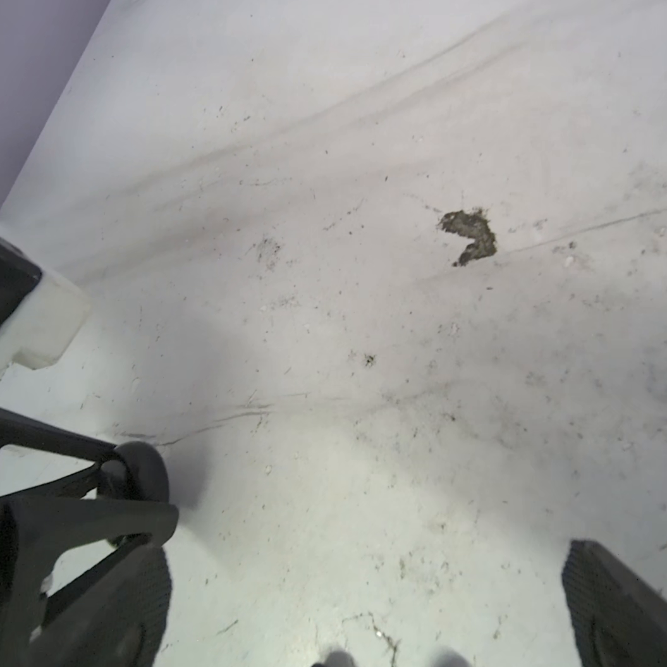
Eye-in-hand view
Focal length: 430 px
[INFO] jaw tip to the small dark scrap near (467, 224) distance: 15 centimeters
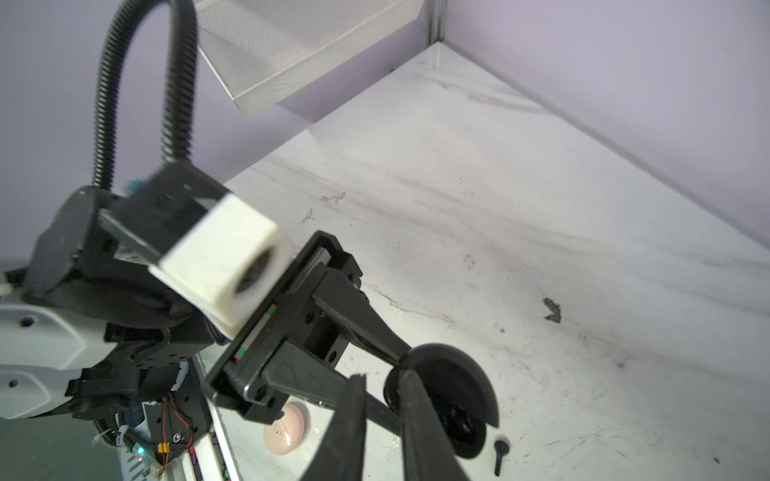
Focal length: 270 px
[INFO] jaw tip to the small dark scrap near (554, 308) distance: 36 centimeters
